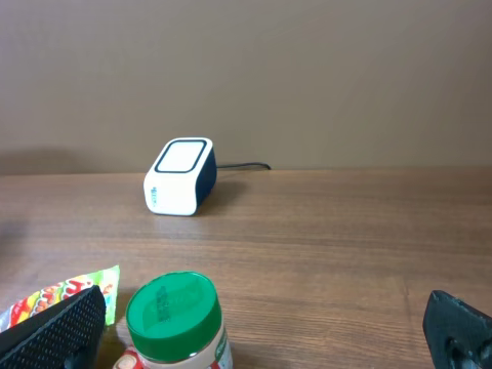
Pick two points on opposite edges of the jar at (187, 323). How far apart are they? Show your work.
Physical size ≈ 6.0 cm
Opposite edges: (132, 336), (222, 316)
Size in pixels = √((222 - 132)² + (336 - 316)²) = 92 px
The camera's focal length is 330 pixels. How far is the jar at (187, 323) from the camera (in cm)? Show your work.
Depth = focal length · physical size / size in pixels = 330 · 6.0 / 92 = 21.5 cm
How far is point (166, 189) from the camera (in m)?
0.51
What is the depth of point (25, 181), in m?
0.73
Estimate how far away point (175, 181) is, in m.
0.50
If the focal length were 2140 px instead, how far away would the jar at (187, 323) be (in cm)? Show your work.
Depth = focal length · physical size / size in pixels = 2140 · 6.0 / 92 = 139.6 cm
